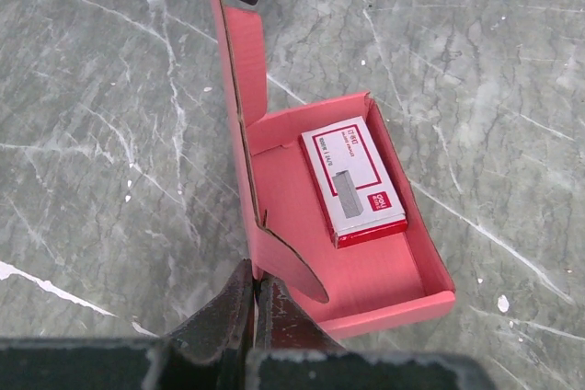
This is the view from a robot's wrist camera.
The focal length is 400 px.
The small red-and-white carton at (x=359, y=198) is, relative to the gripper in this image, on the right.
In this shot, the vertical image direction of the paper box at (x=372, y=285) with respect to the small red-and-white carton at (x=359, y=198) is down.
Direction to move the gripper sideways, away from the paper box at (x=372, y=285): left.
